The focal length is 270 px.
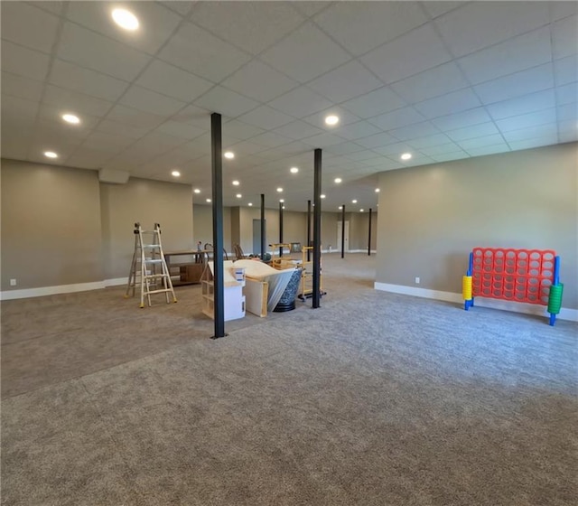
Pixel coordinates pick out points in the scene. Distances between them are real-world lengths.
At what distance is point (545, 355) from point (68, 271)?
347 inches

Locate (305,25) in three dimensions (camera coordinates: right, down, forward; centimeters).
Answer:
(12, -167, 198)

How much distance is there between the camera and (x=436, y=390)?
245cm

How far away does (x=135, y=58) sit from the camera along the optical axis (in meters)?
2.36

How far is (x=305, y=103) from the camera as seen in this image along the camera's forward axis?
3154 mm

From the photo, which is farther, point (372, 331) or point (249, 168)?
point (249, 168)

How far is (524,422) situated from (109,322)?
5169 millimetres

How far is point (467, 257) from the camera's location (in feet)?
18.1

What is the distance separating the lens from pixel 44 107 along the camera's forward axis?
3.26 meters

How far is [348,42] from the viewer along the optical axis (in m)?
2.15

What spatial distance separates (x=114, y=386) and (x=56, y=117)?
3.49 m

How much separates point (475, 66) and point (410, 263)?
4.51 meters

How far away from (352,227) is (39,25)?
18.0 m

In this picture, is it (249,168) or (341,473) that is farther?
(249,168)

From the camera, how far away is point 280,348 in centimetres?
334

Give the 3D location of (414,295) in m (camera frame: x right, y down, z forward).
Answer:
(2.91, 0.97, 6.24)

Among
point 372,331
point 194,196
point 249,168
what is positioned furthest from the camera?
point 194,196

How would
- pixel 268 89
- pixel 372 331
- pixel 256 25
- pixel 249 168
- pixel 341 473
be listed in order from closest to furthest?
1. pixel 341 473
2. pixel 256 25
3. pixel 268 89
4. pixel 372 331
5. pixel 249 168

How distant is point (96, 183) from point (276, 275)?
17.1ft

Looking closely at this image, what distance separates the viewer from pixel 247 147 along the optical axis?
4.83m

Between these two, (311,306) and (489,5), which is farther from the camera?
(311,306)

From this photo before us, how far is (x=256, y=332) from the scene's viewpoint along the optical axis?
3.91 meters

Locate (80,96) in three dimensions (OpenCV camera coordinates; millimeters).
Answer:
(-2320, -1746, 3008)
